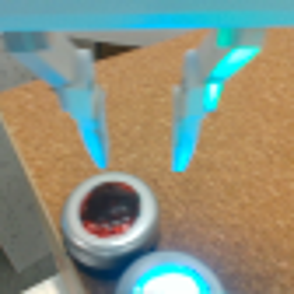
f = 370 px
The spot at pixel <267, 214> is 0 cm above the work surface.
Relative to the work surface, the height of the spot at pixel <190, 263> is 4 cm.
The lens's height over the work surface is 25 cm.
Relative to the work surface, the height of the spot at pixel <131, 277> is 4 cm.
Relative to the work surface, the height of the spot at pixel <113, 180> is 4 cm.
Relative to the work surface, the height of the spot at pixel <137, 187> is 4 cm.
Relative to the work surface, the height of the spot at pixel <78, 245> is 4 cm.
